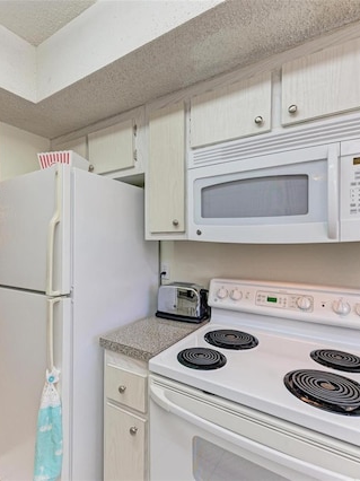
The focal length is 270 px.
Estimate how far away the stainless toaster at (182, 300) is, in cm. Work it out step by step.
Edge pixels: (156, 309), (209, 309)
Physical size ≈ 29.7 cm
Size in pixels = 209 - 156 = 53 px
Depth = focal length · physical size / size in pixels = 270 · 29.7 / 53 = 151.3 cm
